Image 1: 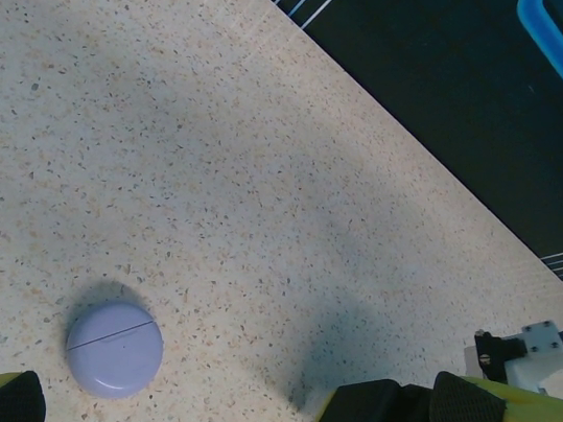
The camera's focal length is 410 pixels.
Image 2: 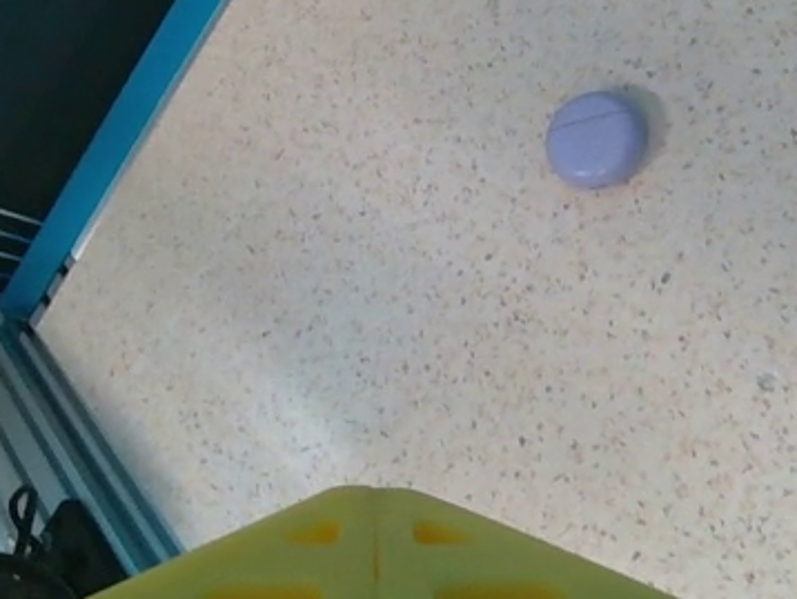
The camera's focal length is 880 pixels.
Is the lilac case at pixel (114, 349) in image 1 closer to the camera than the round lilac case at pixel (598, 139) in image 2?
Yes
